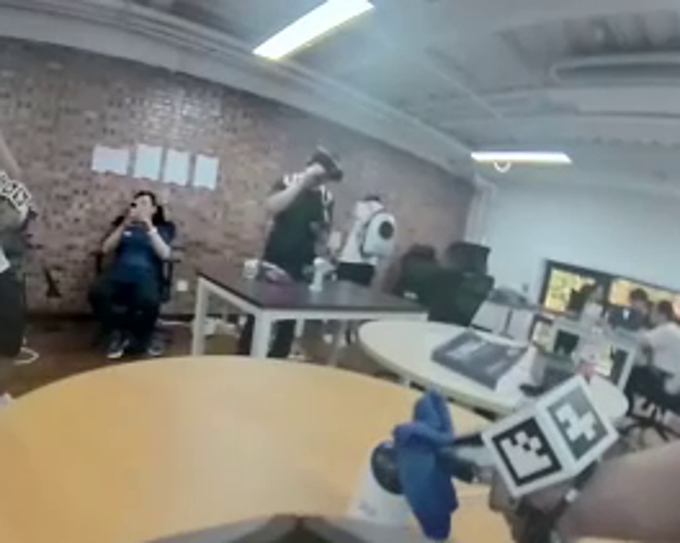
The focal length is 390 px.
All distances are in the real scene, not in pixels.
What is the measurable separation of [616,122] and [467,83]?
1449 mm

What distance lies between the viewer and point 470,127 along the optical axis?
4.593 metres

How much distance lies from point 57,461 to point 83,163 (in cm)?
289.8

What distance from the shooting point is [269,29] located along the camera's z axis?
3.084 metres

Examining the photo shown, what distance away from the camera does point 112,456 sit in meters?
0.409

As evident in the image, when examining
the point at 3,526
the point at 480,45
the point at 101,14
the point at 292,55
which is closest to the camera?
the point at 3,526

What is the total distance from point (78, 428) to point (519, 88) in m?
4.136

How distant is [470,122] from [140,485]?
15.577 feet

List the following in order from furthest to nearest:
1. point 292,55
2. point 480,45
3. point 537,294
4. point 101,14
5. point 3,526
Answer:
point 537,294
point 292,55
point 480,45
point 101,14
point 3,526

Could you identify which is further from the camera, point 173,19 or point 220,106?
point 220,106

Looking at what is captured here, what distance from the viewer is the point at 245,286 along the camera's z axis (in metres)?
1.797

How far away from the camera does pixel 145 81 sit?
9.096 ft

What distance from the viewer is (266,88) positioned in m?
3.443

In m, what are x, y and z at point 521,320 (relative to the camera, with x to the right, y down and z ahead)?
(2.436, 0.598, 5.049)

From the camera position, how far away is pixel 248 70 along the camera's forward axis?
10.841 feet

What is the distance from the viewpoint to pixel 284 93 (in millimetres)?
3573

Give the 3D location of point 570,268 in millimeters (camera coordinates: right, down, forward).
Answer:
(2913, -100, 4709)

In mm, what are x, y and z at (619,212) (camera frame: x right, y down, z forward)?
(3356, -795, 4332)

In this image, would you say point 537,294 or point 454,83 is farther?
point 537,294

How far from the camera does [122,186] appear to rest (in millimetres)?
2775

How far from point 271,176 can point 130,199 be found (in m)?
1.321

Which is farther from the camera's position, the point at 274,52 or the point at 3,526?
the point at 274,52

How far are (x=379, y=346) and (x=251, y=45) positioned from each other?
265.0 cm
